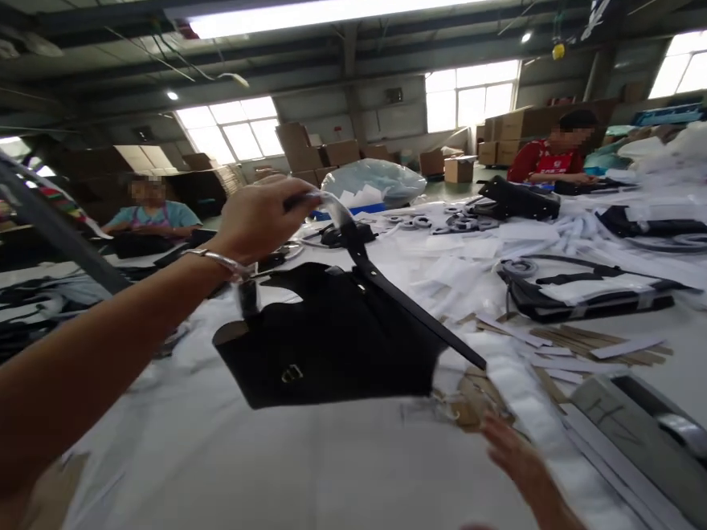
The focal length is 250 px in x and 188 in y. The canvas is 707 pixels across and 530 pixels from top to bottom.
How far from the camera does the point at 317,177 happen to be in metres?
4.02

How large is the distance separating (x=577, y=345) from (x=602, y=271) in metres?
0.32

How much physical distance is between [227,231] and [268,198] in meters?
0.06

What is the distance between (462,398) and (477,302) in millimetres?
305

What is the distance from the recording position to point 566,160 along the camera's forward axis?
4.886ft

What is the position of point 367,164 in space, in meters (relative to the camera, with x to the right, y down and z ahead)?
(0.146, -1.416, 2.577)

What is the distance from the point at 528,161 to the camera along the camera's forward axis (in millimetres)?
1514

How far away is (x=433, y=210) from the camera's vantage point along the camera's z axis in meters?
1.36

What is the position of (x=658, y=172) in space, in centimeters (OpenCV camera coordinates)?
(189.0, -75.8, 142.7)

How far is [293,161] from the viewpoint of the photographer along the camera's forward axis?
3548 millimetres

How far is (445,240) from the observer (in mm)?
996

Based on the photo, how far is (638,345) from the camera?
1.555ft

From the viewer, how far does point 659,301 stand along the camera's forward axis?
538mm

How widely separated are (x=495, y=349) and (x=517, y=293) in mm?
208

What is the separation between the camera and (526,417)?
0.39 meters

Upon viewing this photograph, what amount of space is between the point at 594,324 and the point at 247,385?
69.8cm

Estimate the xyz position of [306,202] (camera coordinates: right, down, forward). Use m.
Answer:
(-0.050, -0.089, 0.265)
